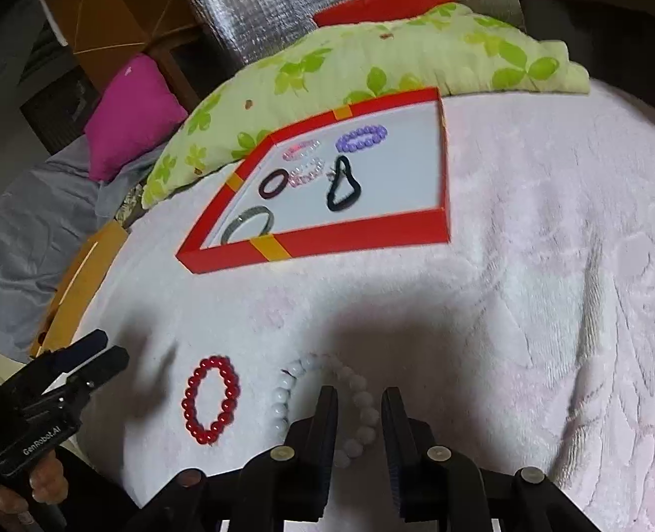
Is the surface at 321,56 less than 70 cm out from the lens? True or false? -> True.
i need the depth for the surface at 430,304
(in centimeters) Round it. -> 17 cm.
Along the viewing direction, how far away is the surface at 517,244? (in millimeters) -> It's 174 mm away.
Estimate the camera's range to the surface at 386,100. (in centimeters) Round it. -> 37 cm from the camera.
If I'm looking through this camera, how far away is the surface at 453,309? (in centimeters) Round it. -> About 16 cm from the camera.
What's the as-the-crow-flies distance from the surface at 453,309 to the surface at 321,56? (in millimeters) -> That's roughly 478 mm.
